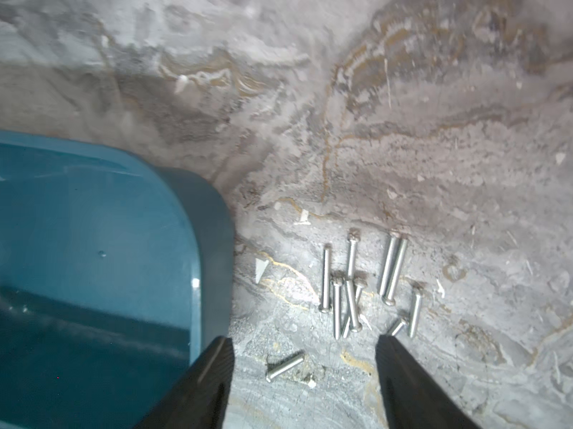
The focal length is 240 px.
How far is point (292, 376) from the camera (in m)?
0.189
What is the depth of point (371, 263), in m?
0.166
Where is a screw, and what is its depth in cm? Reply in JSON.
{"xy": [389, 298], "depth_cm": 16.1}
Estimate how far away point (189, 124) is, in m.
0.168
